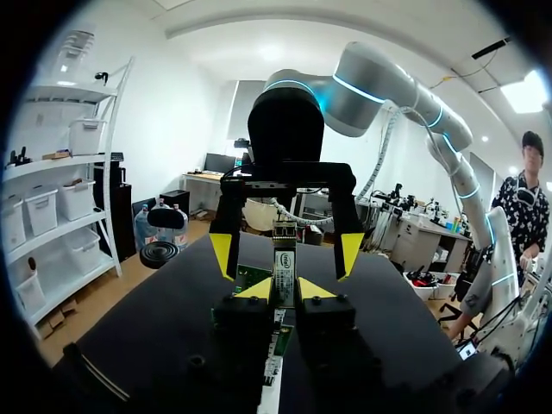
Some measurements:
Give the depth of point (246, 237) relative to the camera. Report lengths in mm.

635

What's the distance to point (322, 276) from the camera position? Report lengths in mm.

463

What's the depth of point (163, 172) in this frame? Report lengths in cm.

207.2

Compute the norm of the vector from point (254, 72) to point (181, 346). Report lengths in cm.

332.0

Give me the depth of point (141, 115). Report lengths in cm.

138.1

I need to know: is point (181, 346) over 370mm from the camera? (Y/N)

N

